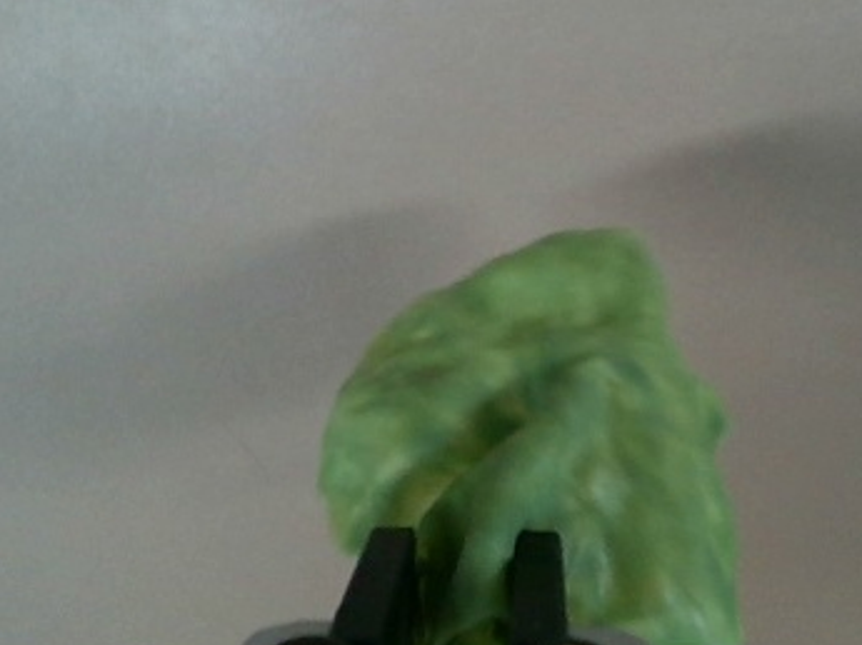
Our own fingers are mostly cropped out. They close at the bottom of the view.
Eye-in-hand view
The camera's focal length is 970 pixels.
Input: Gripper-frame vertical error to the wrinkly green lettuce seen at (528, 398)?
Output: Up: 3.4 cm
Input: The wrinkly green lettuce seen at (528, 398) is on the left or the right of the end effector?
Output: Right
